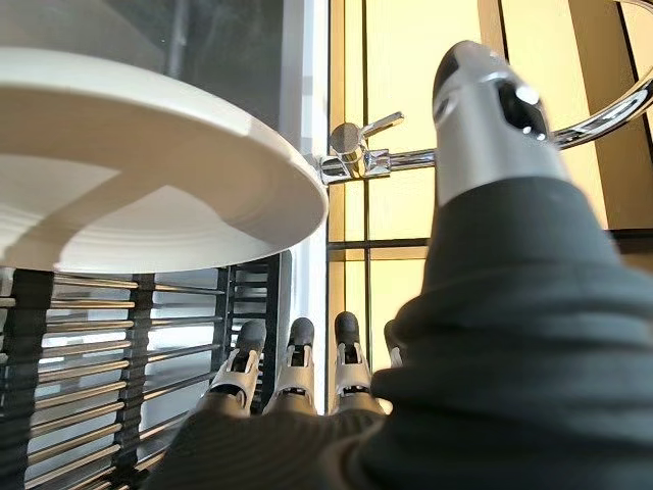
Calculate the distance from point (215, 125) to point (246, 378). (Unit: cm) 8.2cm
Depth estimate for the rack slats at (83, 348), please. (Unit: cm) 23.4cm
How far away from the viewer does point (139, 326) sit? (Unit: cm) 28.0cm
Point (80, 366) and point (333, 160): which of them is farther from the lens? point (333, 160)
